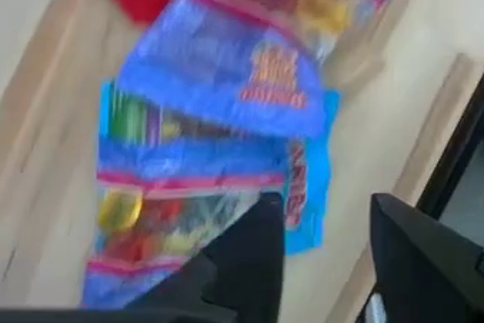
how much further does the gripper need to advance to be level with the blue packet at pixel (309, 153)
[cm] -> 8.1 centimetres
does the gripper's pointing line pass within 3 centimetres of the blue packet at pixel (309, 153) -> yes
